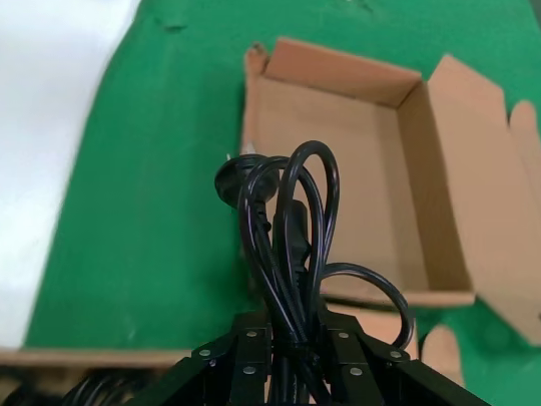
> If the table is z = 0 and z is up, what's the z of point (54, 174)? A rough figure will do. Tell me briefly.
Its height is 0 centimetres.
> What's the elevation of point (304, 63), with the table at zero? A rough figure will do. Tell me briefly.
Its height is 3 centimetres.
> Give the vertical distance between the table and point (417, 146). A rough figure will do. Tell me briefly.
Its height is 2 centimetres.
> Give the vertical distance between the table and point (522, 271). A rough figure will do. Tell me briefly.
It's 3 centimetres up.
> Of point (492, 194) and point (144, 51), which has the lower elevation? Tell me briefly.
It's point (144, 51).
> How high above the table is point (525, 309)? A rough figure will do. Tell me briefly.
It's 4 centimetres up.
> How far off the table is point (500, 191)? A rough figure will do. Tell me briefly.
It's 2 centimetres up.
